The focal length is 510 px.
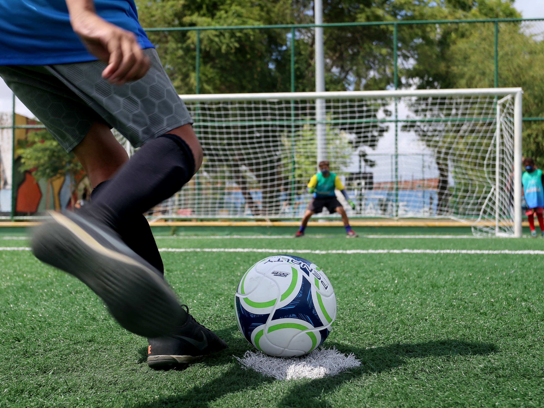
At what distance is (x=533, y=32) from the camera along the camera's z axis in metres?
13.2

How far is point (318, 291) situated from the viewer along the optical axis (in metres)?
1.86

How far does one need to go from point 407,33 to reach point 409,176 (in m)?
4.01

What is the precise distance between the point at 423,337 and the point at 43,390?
1.39 metres

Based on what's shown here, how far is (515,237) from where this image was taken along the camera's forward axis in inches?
323

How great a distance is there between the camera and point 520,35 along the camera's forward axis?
13946 mm

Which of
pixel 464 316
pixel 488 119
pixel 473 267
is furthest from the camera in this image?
pixel 488 119

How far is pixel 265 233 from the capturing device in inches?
415

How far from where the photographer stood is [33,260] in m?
4.70

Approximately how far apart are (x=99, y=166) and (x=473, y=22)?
447 inches

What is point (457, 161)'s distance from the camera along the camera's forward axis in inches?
428

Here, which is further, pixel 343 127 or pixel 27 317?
pixel 343 127

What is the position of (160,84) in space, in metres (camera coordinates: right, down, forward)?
(-0.29, -0.31, 1.33)

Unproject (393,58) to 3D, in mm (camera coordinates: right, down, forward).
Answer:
(2990, -3606, 12897)

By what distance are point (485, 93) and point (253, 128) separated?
4.66 meters

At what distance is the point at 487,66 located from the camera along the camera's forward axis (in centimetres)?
1405

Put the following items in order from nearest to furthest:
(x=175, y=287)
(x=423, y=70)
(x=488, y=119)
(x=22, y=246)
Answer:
(x=175, y=287), (x=22, y=246), (x=488, y=119), (x=423, y=70)

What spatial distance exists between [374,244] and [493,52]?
31.2 feet

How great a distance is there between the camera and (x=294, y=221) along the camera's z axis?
1102 cm

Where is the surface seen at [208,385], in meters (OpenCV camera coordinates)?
(-0.19, 0.55, 1.55)

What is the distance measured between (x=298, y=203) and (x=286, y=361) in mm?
9409

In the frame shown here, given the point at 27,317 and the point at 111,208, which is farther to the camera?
the point at 27,317

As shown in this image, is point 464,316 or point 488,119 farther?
point 488,119
